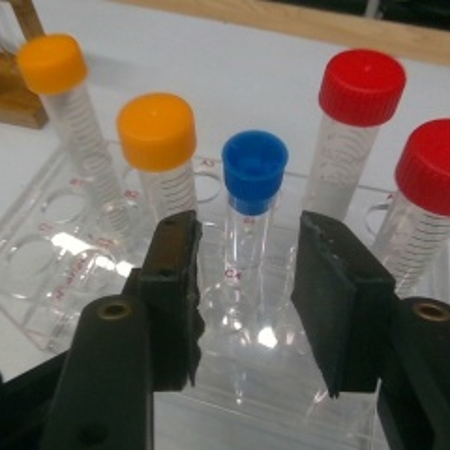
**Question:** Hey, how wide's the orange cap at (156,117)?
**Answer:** 0.019 m

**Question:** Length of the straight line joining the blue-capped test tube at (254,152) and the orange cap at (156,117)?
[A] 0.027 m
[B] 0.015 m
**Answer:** A

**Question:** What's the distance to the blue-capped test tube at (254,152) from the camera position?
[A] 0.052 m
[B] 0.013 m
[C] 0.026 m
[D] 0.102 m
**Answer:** D

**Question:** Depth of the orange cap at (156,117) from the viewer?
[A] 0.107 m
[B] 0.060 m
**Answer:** A

